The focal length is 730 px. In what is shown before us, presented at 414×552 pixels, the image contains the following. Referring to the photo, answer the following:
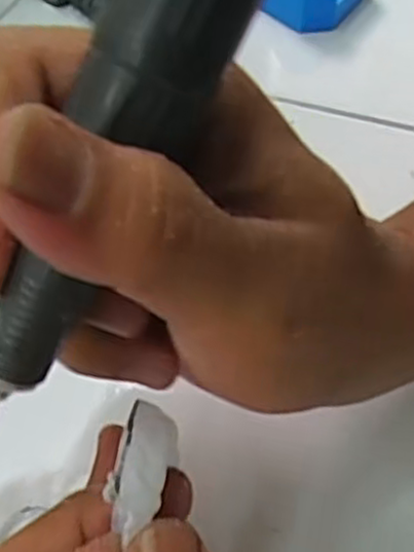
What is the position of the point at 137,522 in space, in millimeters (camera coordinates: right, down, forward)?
(-15, 53, 163)

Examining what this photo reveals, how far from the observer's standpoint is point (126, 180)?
0.121 meters

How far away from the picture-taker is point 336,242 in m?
0.161

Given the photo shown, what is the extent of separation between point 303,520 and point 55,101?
0.156 m

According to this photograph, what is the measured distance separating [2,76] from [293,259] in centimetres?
6.9

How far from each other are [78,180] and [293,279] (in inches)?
2.07

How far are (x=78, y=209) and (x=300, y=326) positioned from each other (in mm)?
57

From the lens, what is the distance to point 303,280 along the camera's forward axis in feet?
0.496

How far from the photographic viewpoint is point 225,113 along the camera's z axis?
159mm

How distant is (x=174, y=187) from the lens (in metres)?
0.126

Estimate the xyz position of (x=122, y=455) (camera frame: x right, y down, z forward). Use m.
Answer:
(-0.019, 0.040, 0.169)

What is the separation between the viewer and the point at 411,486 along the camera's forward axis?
0.251 m

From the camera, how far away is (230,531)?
0.229 meters

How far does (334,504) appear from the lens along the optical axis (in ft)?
0.798

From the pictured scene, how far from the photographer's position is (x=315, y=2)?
15.23 inches

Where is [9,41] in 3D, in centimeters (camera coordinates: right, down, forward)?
(-4.0, -4.8, 14.3)
